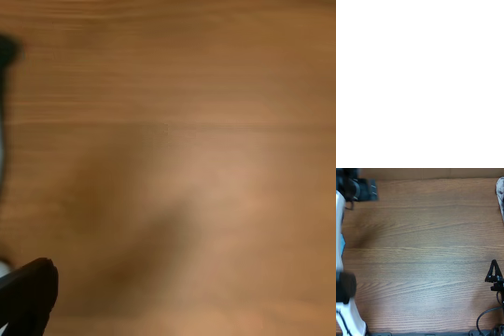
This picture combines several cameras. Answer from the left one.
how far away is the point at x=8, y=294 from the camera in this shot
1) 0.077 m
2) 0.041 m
1

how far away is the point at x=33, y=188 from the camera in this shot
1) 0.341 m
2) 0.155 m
1

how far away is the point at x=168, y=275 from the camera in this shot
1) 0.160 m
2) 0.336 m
2

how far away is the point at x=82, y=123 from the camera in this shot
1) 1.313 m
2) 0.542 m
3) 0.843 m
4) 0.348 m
4

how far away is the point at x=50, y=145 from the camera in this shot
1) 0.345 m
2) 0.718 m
1

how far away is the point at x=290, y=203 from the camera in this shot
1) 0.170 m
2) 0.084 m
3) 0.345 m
3

